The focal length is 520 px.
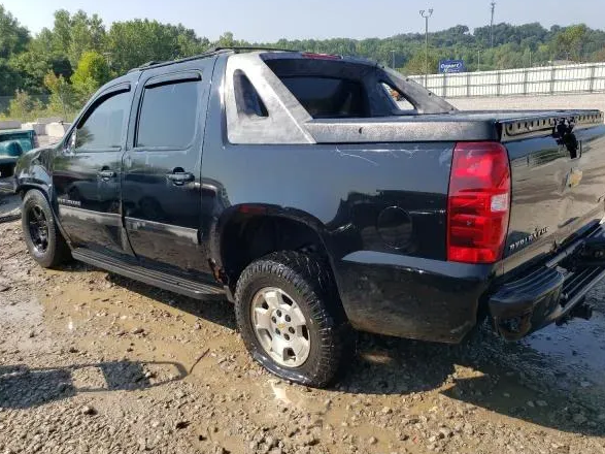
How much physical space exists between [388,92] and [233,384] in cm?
264

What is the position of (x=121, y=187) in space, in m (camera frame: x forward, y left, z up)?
(3.95, 1.37, 0.30)

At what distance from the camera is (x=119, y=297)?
15.5 ft

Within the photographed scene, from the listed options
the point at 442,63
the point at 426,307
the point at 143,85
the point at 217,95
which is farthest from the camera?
the point at 442,63

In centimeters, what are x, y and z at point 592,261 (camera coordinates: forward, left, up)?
(320, -178, -21)

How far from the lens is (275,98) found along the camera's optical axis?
3.06 m

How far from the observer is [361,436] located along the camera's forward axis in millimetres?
2642

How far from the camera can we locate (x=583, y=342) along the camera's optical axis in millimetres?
3491

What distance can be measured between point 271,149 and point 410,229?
3.22 feet

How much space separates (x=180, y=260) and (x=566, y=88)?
39.6 meters

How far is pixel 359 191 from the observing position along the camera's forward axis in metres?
2.55

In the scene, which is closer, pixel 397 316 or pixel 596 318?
pixel 397 316

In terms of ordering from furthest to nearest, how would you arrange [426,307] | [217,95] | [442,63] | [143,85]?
[442,63] → [143,85] → [217,95] → [426,307]

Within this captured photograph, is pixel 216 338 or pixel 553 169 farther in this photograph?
pixel 216 338

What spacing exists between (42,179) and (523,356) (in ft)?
14.7

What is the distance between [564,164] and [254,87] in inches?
71.8

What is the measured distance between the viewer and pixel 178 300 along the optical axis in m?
4.57

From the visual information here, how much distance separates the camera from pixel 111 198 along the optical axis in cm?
406

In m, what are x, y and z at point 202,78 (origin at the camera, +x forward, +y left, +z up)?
(3.51, 0.67, 0.99)

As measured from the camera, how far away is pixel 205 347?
3.69 meters

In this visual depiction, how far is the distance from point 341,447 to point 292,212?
123cm

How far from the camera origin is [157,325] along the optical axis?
4.10m
